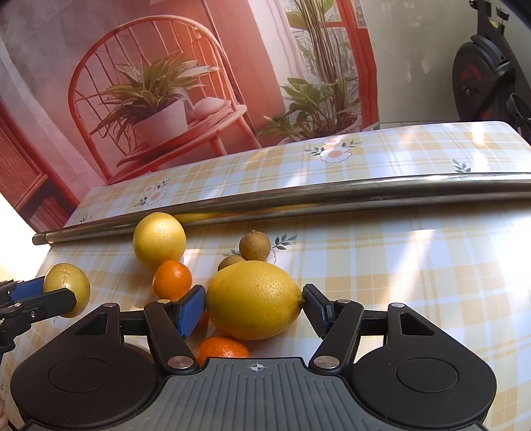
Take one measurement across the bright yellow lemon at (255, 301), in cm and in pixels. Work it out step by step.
Physical size ~ 4.5 cm
Edges: (255, 260), (255, 340)
Apparent size = 340 - 260 = 80 px
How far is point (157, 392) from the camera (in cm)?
4.7
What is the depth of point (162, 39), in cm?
41.1
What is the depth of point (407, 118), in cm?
102.3
